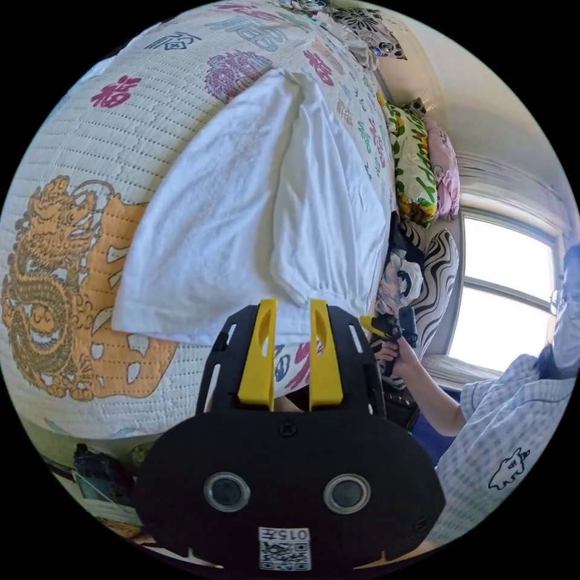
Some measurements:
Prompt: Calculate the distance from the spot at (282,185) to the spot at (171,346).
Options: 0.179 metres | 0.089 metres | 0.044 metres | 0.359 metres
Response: 0.179 metres

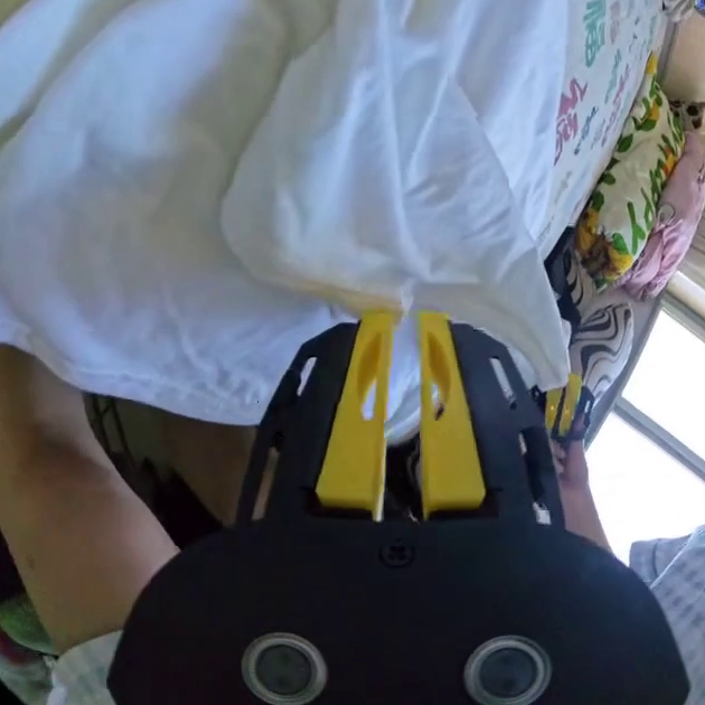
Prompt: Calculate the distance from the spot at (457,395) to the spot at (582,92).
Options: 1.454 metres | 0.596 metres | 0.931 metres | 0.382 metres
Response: 0.382 metres

